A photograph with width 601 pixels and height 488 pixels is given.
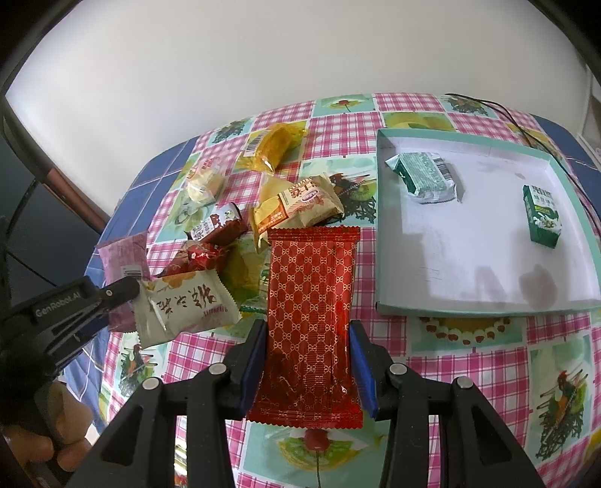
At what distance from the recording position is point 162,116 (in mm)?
464

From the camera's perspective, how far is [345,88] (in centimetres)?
36.0

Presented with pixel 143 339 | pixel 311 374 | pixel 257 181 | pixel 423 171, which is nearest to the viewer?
pixel 311 374

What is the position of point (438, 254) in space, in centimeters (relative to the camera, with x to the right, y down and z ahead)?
(12.2, -0.9, 18.6)

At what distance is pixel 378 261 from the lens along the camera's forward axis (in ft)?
0.594

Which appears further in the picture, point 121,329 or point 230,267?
point 230,267

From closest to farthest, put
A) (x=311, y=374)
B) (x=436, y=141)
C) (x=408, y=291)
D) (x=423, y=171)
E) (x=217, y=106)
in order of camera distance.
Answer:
1. (x=311, y=374)
2. (x=408, y=291)
3. (x=423, y=171)
4. (x=436, y=141)
5. (x=217, y=106)

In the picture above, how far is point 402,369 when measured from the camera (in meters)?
0.073

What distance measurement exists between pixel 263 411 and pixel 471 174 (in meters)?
0.311

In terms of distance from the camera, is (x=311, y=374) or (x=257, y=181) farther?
(x=257, y=181)

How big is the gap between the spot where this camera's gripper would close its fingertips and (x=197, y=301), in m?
0.101

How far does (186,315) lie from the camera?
0.165m

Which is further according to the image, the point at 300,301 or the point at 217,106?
the point at 217,106

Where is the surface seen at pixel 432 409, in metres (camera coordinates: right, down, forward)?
(0.045, 0.052, 0.061)

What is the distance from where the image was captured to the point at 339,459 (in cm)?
12.5

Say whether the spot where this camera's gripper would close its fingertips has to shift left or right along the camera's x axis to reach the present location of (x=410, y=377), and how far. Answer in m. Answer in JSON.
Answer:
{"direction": "right", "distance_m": 0.036}

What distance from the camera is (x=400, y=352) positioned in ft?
0.530

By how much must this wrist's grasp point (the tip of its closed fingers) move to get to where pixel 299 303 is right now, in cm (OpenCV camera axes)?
(-0.4, -1.7, -1.3)

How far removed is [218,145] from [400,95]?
1.243 ft

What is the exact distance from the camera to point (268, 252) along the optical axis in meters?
0.243

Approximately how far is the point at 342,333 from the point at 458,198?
0.205 meters

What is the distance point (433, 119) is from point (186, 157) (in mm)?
518

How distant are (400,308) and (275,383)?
0.098m

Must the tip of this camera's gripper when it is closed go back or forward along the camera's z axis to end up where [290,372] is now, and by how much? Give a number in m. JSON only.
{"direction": "back", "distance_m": 0.024}

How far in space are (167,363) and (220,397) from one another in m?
0.207

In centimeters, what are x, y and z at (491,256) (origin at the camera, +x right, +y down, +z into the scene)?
(17.6, -0.7, 16.6)

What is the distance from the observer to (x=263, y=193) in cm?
24.4
